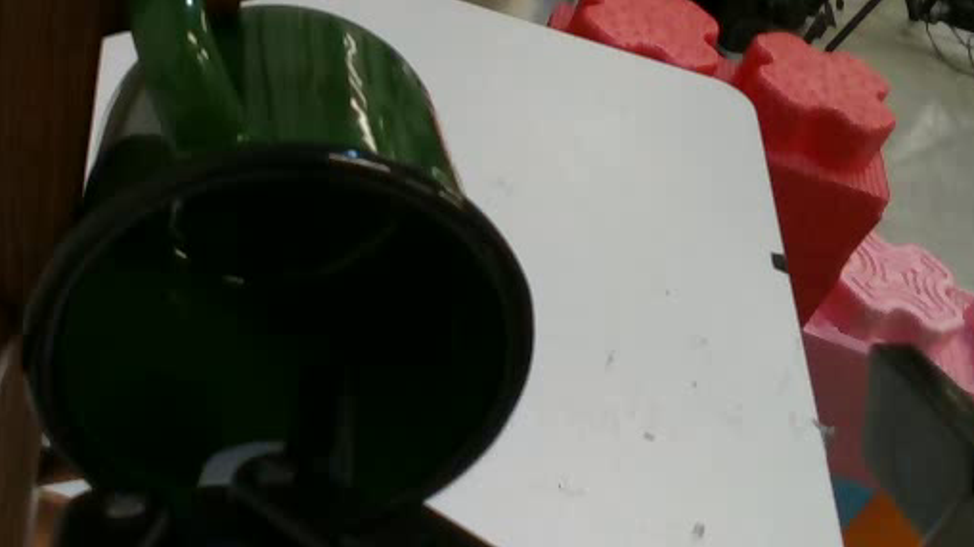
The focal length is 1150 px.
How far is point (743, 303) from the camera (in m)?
0.634
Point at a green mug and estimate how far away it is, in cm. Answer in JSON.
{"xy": [278, 272], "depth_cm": 27.5}
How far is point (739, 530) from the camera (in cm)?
50.9
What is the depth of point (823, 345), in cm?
105.5
